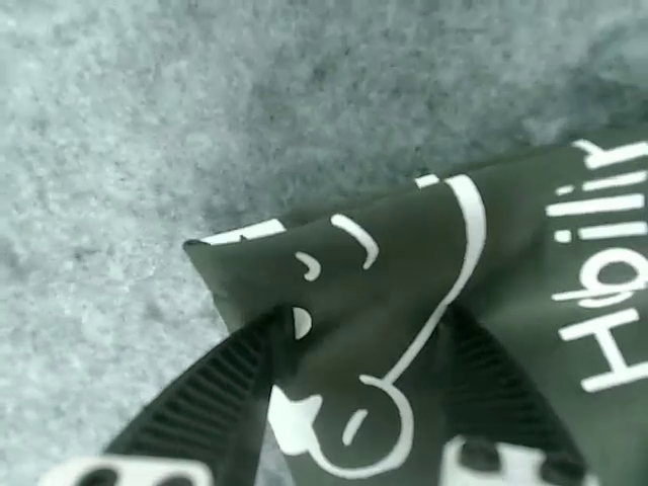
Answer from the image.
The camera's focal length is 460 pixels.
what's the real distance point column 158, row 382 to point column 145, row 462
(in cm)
Approximately 6.4 centimetres.
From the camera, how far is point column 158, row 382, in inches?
Looks like 5.4 inches.
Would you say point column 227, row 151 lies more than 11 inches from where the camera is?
no
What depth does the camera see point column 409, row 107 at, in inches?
Around 4.5 inches.
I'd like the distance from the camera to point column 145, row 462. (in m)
It's about 0.076 metres away.
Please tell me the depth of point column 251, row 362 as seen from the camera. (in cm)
Somewhere near 10.4 centimetres.
